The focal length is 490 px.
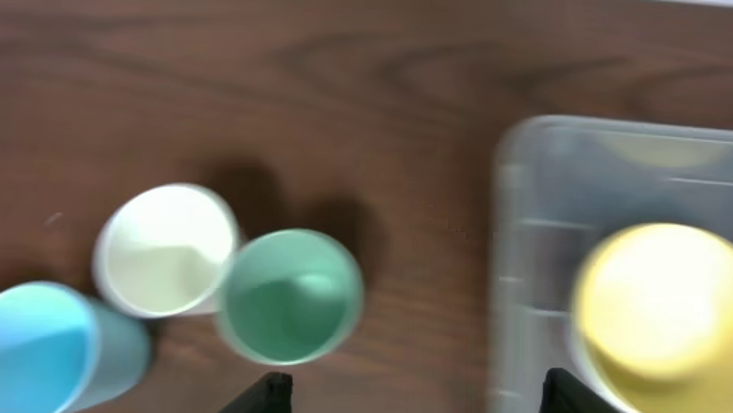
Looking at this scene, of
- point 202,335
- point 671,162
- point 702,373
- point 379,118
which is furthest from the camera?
point 379,118

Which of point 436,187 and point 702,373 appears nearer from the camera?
point 702,373

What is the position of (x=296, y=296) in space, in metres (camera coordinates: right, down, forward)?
(-0.049, 0.064, 0.352)

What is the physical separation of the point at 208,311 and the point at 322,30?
252 mm

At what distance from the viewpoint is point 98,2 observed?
1.501ft

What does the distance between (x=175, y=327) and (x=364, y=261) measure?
144 millimetres

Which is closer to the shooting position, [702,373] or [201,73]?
[702,373]

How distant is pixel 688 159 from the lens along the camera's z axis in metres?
0.252

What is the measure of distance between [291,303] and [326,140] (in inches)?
5.26

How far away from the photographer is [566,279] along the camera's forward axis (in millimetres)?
353

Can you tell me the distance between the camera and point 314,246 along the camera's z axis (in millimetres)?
299

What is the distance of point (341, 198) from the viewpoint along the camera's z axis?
0.385m

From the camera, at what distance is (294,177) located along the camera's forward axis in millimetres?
393

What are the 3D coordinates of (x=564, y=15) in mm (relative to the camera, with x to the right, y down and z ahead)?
(176, -169, 424)

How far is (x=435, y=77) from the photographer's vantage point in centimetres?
41.3

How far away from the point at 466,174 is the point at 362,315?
0.447 feet

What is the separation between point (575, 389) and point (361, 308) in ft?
0.945

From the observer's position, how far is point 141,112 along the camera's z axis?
420 millimetres

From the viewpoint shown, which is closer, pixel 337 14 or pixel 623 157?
pixel 623 157

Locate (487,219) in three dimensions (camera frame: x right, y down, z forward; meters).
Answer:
(0.094, 0.010, 0.371)

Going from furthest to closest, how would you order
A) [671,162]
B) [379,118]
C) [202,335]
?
[379,118]
[202,335]
[671,162]

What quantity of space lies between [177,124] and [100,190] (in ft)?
0.257

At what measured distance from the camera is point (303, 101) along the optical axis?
1.355 feet
